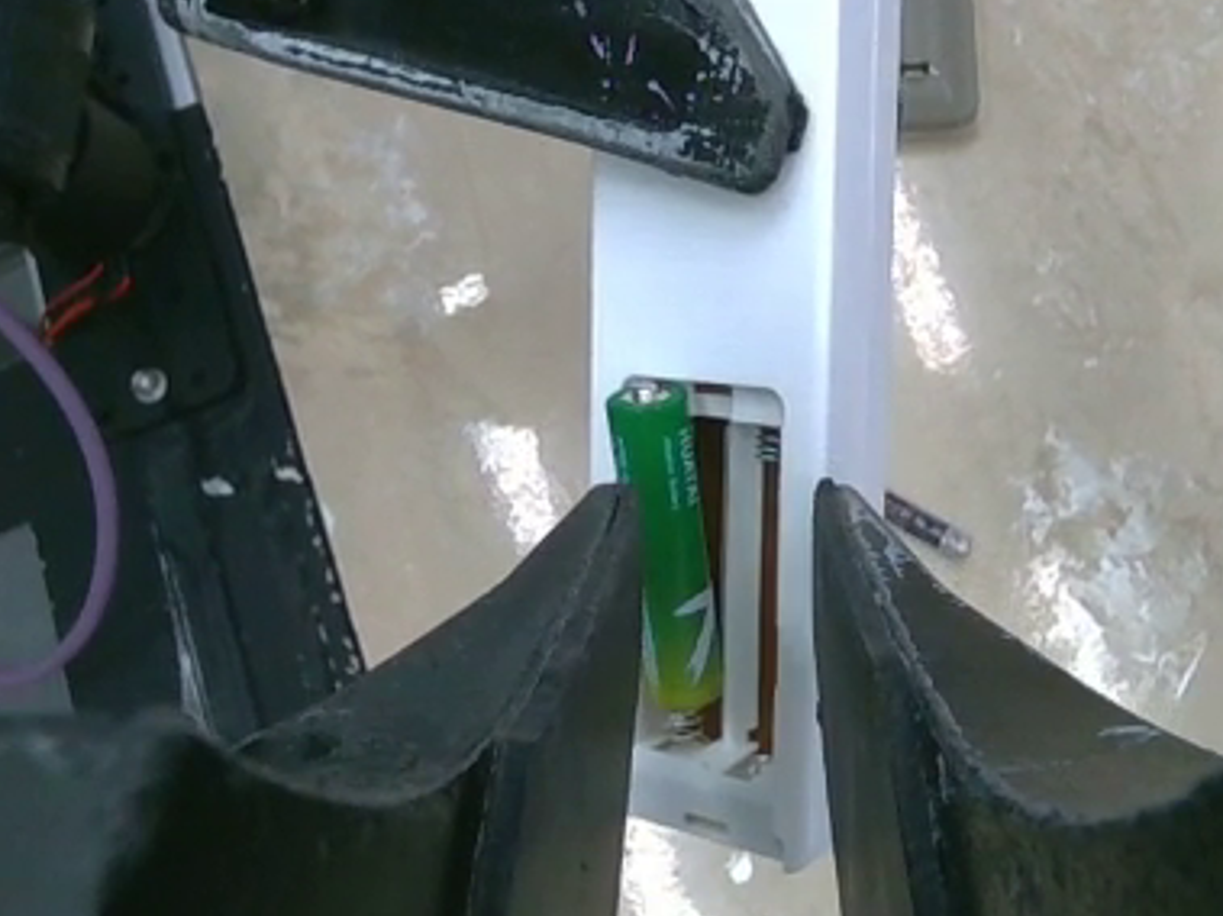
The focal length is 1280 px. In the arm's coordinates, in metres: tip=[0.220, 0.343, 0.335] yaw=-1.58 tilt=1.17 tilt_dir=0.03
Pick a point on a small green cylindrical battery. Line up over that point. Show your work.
Small green cylindrical battery: pixel (650, 414)
Going straight down, the gripper lands at: (731, 518)
Error right in the picture ~ -0.009 m
Error up in the picture ~ 0.012 m
Picture right, in the arm's axes = (cos(yaw), sin(yaw)) = (cos(-1.58), sin(-1.58)) = (-0.009, -1.000)
Picture up, in the arm's axes = (-sin(yaw), cos(yaw)) = (1.000, -0.009)
Move = error right * picture right + error up * picture up = -0.009 * (-0.009, -1.000) + 0.012 * (1.000, -0.009) = (0.012, 0.009) m
Goal = tip + move = (0.220, 0.343) + (0.012, 0.009) = (0.232, 0.352) m
Distance to move = sqrt(0.012**2 + 0.009**2) = 0.015 m
Lined up to begin with (within 0.02 m)? 0.015 < 0.02, so yes
